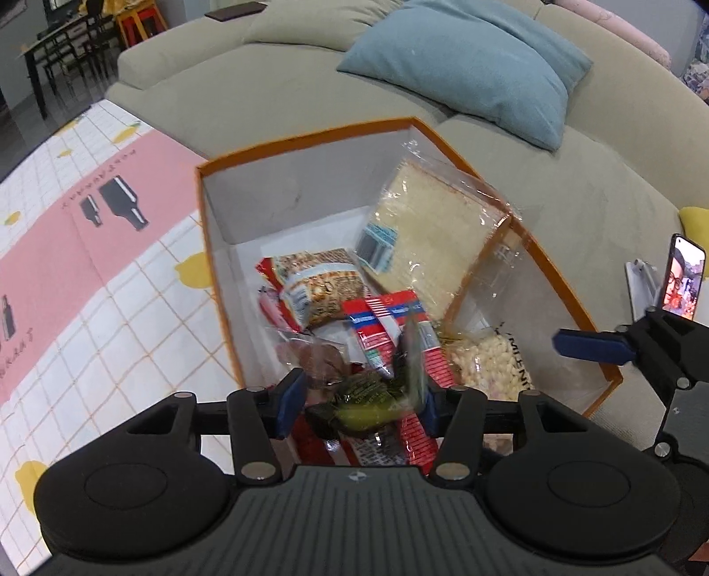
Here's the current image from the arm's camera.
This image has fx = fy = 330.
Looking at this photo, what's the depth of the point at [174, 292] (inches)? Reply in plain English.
Measured from the camera, the point at [174, 292] is 11.9 inches away.
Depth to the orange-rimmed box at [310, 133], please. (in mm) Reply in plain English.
The camera is separated from the orange-rimmed box at [310, 133] by 257 millimeters.
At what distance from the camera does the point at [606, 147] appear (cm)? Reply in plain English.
The z-distance from the camera to the point at [606, 147] is 51.6 centimeters.
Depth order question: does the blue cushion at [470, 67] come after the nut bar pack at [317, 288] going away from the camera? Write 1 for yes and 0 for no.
1
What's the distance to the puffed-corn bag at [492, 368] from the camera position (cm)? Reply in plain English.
Seen from the camera, the puffed-corn bag at [492, 368] lies at a depth of 20.8 centimeters.
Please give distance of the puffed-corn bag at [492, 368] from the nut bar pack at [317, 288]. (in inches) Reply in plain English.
A string stretched from the puffed-corn bag at [492, 368] to the nut bar pack at [317, 288] would measure 5.6 inches.
